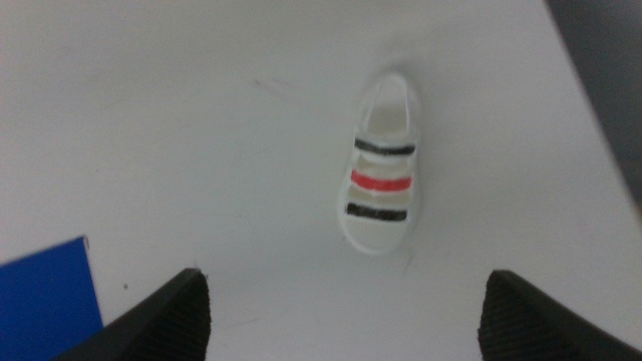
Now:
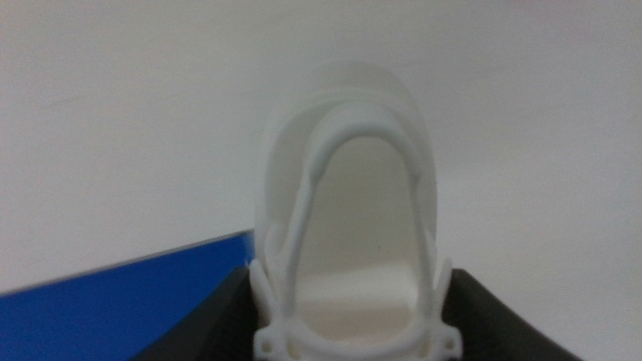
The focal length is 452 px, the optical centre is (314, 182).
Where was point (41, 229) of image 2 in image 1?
out of view
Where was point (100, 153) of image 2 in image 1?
[22, 192]
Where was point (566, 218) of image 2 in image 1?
[290, 225]
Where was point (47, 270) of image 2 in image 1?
out of view
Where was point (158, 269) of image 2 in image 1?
[46, 262]
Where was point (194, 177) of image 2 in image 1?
[71, 205]
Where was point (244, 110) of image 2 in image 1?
[103, 165]
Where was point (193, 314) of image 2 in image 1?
on the gripper
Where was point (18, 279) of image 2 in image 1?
out of view
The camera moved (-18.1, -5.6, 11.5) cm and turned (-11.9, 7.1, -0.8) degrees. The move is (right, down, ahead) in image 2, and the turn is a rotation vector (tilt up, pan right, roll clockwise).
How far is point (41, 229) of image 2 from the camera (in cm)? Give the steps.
In image 1: out of view, so can't triangulate
Estimated depth ≈ 22.5 cm
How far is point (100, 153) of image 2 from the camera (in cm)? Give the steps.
In image 1: (22, 192)
Lens distortion: small
Without the rotation = (22, 192) rotated by (11.9, -7.1, 0.8) degrees = (-71, 88)
Parallax in x = -71 - 100 = -171 px
Pixels from centre = -71 - 314 = -385 px
Depth = (focal length * move right - pixels from centre * move ahead) / parallax = (452 * (-18.1) - (-385) * 11.5) / (-171) = (-8181.2 - (-4427.5)) / (-171) = -3753.7 / (-171) = 22.0 cm
